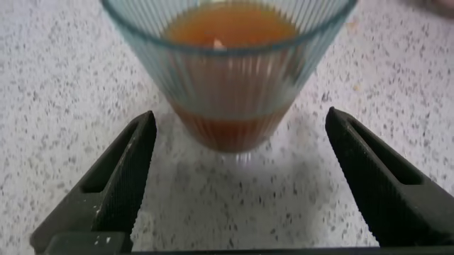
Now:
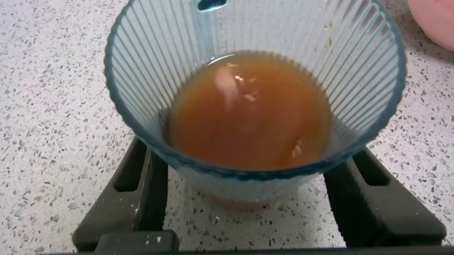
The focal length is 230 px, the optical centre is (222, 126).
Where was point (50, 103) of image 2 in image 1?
[57, 58]
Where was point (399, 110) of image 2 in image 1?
[397, 67]
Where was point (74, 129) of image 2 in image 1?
[83, 82]
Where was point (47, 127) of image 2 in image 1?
[56, 80]
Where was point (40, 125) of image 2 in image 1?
[49, 78]
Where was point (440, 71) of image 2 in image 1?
[440, 28]
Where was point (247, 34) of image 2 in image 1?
out of view
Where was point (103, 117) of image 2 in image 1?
[110, 71]
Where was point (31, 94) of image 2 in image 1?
[38, 50]
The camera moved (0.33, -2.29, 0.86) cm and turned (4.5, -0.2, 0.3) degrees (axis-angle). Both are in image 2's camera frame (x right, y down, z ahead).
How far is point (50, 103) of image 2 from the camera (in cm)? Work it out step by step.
In image 1: (57, 58)
Lens distortion: small
Without the rotation = (57, 58) rotated by (-4.5, 0.2, -0.3) degrees = (61, 78)
Disparity in y = 78 - 103 = -25 px
Pixels from centre = 78 - 126 = -48 px
Depth = (focal length * move down - pixels from centre * move ahead) / disparity = (230 * (-2.29) - (-48) * 0.86) / (-25) = (-526.7 - (-41.28)) / (-25) = -485.42 / (-25) = 19.4 cm
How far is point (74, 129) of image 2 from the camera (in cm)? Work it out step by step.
In image 1: (83, 82)
Lens distortion: small
Without the rotation = (83, 82) rotated by (-4.5, 0.2, -0.3) degrees = (86, 101)
Disparity in y = 101 - 129 = -28 px
Pixels from centre = 101 - 126 = -25 px
Depth = (focal length * move down - pixels from centre * move ahead) / disparity = (230 * (-2.29) - (-25) * 0.86) / (-28) = (-526.7 - (-21.5)) / (-28) = -505.2 / (-28) = 18.0 cm
